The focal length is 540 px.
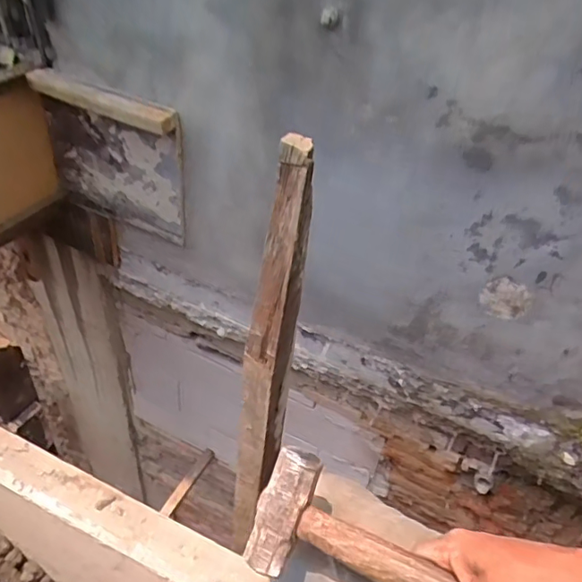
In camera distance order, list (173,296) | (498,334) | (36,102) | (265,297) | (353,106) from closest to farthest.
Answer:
(265,297)
(353,106)
(498,334)
(36,102)
(173,296)

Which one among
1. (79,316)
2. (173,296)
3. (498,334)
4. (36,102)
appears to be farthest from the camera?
(79,316)

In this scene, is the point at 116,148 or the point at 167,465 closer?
the point at 116,148

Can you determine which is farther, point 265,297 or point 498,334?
point 498,334

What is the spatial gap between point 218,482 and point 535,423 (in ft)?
4.874

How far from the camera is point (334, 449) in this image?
1854mm

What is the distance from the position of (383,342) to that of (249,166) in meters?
0.561

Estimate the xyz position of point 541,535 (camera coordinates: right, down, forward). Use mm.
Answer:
(752, 736, 1629)

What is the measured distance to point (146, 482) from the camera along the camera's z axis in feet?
8.779

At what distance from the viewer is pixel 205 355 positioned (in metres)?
1.867

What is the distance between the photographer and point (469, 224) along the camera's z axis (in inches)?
42.80

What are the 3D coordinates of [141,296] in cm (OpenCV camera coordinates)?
(-49.1, 1.9, 178.4)

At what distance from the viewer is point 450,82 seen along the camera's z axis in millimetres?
954

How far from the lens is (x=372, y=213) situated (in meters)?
1.178

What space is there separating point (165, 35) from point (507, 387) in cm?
113.8

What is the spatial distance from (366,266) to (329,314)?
230 millimetres

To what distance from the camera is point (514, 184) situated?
997mm

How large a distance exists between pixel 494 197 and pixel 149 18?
32.64 inches

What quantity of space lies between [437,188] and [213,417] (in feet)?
4.531

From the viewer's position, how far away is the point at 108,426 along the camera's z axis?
254.8cm

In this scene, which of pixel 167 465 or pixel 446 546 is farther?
pixel 167 465

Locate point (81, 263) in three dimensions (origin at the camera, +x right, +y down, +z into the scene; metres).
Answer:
(-0.709, -0.092, 1.830)

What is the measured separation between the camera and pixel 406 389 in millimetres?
1467
